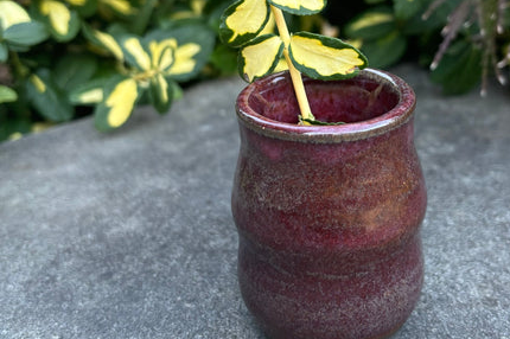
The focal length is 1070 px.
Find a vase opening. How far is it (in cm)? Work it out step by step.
Location: (326, 98)
Edges: (248, 101), (400, 97)
Apparent size = √((400 - 248)² + (101 - 97)²) = 152 px
Actual size ≈ 5.1 cm
Distance from the camera = focal length × actual size / apparent size = 1070 × 5.1 / 152 = 35.9 cm
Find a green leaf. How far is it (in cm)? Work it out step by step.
Location: (325, 56)
Edges: (289, 48), (364, 66)
Apparent size = √((364 - 289)² + (66 - 48)²) = 77 px
Actual size ≈ 2.4 cm
Distance from the camera = focal length × actual size / apparent size = 1070 × 2.4 / 77 = 33.4 cm
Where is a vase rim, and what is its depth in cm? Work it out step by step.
Location: (330, 129)
Edges: (240, 117), (413, 106)
Apparent size = √((413 - 240)² + (117 - 106)²) = 173 px
Actual size ≈ 5.2 cm
Distance from the camera = focal length × actual size / apparent size = 1070 × 5.2 / 173 = 32.2 cm
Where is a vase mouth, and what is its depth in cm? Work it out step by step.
Location: (329, 106)
Edges: (236, 110), (414, 103)
Apparent size = √((414 - 236)² + (110 - 103)²) = 178 px
Actual size ≈ 5.9 cm
Distance from the camera = focal length × actual size / apparent size = 1070 × 5.9 / 178 = 35.5 cm
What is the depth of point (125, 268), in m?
0.390
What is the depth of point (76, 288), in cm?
37.8
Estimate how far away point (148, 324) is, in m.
0.358
